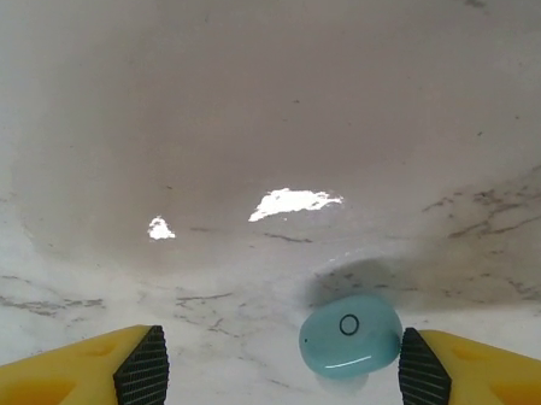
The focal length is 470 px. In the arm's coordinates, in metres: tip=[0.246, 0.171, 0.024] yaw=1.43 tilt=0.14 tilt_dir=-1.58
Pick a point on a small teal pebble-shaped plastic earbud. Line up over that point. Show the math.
Small teal pebble-shaped plastic earbud: pixel (351, 334)
Where the gripper would land: (291, 327)
Offset right in the picture ≈ 0.012 m
Offset up in the picture ≈ 0.003 m
Picture right, in the arm's axes = (cos(yaw), sin(yaw)) = (cos(1.43), sin(1.43)) = (0.140, 0.990)
Picture up, in the arm's axes = (-sin(yaw), cos(yaw)) = (-0.990, 0.140)
Move = offset right × picture right + offset up × picture up = 0.012 × (0.140, 0.990) + 0.003 × (-0.990, 0.140) = (-0.001, 0.012) m
New position = tip + move = (0.246, 0.171) + (-0.001, 0.012) = (0.245, 0.183) m
Length of the move = √((-0.001)² + 0.012²) = 0.012 m
Lined up already (within 0.02 m)? 0.012 < 0.02, so yes
